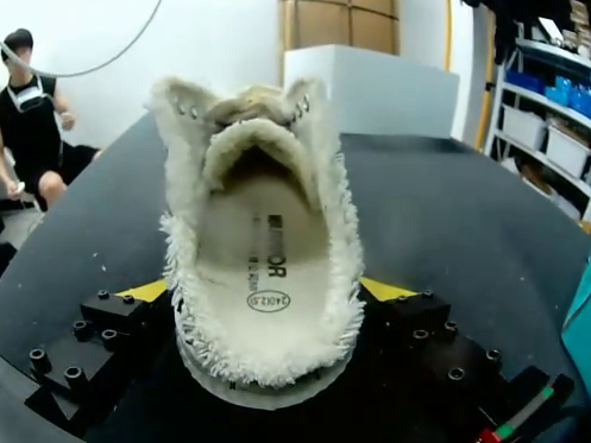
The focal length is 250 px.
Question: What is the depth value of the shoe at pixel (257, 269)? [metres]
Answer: 0.109

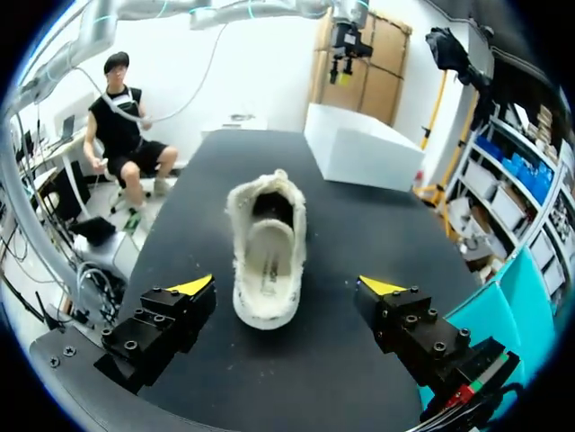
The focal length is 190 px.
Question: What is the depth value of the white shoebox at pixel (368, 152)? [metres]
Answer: 0.424

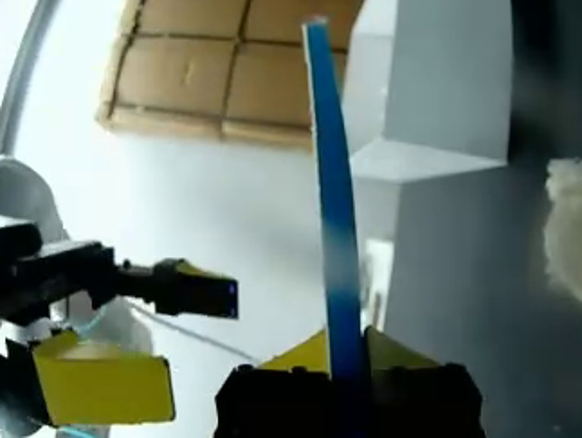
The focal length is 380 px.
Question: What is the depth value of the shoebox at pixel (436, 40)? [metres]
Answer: 0.339

